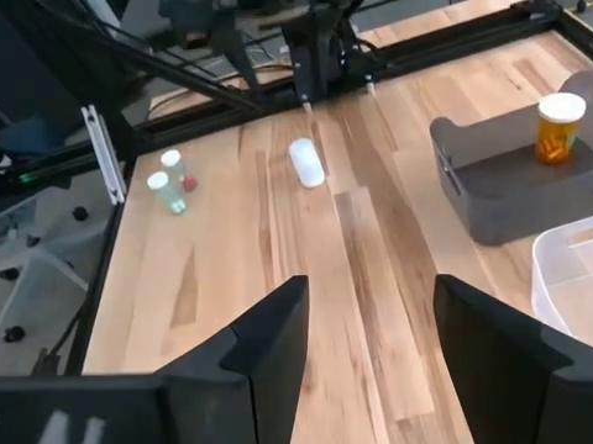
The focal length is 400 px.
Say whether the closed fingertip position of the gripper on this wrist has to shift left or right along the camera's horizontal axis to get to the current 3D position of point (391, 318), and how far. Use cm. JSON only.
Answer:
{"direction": "right", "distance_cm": 7.2}

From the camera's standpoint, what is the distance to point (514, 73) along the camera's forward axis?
0.563 meters

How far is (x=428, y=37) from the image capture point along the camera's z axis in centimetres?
66.4

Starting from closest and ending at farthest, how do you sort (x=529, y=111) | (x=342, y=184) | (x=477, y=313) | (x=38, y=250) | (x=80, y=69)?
(x=477, y=313)
(x=529, y=111)
(x=342, y=184)
(x=80, y=69)
(x=38, y=250)

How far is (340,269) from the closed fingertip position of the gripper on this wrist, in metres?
0.341

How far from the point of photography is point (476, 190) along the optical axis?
1.479 ft

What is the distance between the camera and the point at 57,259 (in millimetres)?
1790

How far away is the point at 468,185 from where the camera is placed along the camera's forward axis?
45.9 centimetres

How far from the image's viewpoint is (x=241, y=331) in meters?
0.073

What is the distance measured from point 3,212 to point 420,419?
153.5cm

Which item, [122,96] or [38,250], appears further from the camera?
[38,250]

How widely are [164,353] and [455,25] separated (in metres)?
0.671

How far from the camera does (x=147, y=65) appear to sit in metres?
0.615

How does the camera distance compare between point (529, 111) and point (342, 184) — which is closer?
point (529, 111)

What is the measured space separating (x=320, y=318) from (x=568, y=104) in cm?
35.1

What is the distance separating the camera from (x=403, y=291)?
40.3 centimetres

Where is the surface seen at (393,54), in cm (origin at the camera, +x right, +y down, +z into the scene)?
(16.6, -28.4, 66.3)

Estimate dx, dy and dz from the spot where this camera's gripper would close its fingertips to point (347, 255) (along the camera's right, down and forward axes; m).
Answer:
(0.037, 0.020, 0.346)

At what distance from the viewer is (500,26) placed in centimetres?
62.6

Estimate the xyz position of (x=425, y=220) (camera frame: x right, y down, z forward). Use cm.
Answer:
(15.0, -0.2, 45.0)

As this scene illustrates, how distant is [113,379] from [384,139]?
556 millimetres

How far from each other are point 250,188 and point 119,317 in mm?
233

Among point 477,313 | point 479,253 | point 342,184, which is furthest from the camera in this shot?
point 342,184

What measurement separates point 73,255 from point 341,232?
173.1 centimetres

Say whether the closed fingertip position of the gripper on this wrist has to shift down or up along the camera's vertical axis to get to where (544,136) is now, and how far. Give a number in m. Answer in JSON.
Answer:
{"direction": "up", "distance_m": 0.116}

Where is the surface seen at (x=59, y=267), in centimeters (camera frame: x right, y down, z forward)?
(-98.8, 19.0, 179.1)

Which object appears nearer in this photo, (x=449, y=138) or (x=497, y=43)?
(x=449, y=138)
